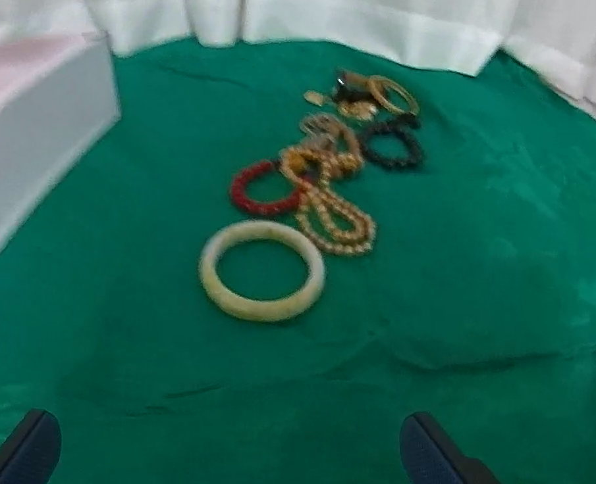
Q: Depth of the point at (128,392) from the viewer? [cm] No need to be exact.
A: 18 cm.
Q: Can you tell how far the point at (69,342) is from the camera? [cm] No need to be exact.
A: 20 cm.
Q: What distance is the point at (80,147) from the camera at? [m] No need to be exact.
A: 0.31 m.
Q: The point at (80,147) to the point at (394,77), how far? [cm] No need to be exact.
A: 36 cm.
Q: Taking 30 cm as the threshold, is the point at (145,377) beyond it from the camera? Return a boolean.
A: False
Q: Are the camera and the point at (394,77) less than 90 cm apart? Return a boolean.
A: True
